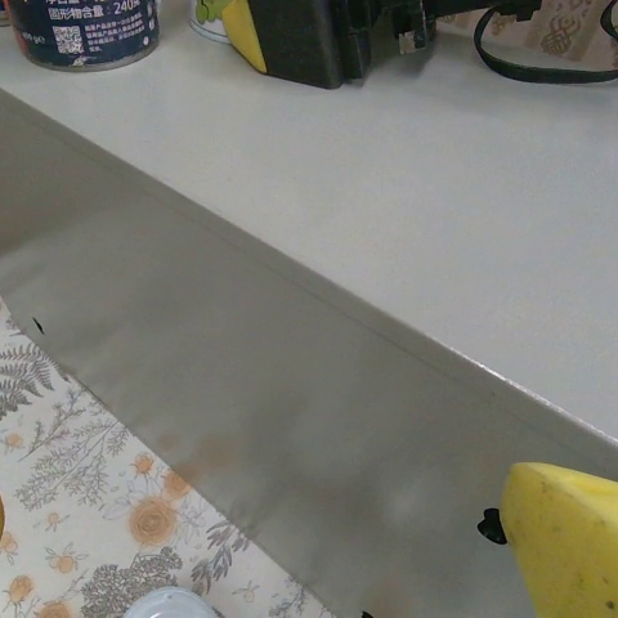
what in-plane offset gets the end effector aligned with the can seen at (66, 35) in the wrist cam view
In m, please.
Roughly 0.083 meters left and 0.086 meters up.
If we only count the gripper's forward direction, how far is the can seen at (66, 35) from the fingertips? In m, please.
0.192 meters forward.
